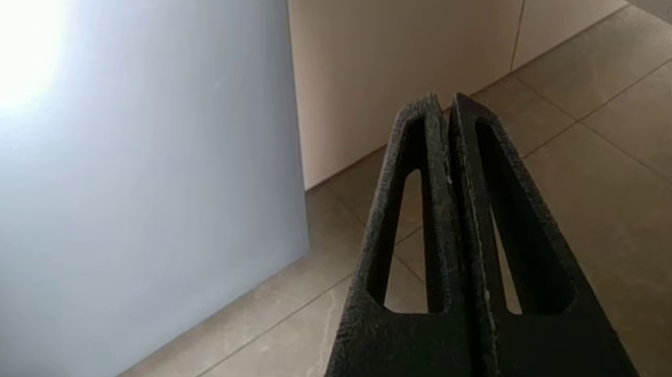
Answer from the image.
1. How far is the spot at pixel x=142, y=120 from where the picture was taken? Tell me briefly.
The camera is 852 millimeters from the spot at pixel x=142, y=120.
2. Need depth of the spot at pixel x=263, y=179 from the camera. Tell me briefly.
Roughly 1070 millimeters from the viewpoint.
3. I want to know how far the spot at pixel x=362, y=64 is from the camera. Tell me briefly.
Around 1166 millimeters.
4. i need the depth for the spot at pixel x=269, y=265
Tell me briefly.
The spot at pixel x=269, y=265 sits about 1230 millimeters away.
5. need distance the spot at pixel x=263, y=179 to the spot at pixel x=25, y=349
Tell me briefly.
approx 408 millimeters
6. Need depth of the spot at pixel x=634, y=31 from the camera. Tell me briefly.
I'd estimate 1724 millimeters.
